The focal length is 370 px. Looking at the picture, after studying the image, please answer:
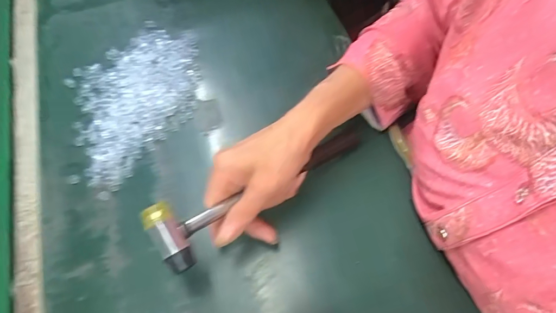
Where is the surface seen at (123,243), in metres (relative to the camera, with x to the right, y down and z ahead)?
(-0.160, 0.090, 0.388)

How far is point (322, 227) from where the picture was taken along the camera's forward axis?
385 millimetres

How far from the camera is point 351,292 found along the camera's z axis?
36.2cm

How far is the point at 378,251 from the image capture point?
0.375 metres

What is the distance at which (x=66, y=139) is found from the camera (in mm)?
450

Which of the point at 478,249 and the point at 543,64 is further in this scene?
the point at 478,249

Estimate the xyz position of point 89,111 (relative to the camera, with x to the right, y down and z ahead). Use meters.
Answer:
(-0.233, -0.056, 0.464)

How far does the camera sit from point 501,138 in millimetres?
269

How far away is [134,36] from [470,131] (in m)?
0.439

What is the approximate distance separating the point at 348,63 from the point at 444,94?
10.1 centimetres

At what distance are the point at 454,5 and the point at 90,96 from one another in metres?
0.424

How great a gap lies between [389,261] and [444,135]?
0.136 m

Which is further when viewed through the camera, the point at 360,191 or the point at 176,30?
the point at 176,30

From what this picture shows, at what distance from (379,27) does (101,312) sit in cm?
39.9

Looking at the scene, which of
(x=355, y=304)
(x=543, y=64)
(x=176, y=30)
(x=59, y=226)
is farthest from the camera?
(x=176, y=30)

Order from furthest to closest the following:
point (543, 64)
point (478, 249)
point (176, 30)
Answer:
point (176, 30) > point (478, 249) > point (543, 64)

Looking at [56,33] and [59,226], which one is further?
[56,33]

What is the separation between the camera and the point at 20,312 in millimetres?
368

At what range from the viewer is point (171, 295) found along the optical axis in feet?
1.195

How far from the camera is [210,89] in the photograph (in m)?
0.479

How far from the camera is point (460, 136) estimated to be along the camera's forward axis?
11.95 inches

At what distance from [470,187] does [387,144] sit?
0.135 metres

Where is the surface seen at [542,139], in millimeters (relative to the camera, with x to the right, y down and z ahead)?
(171, -11, 243)
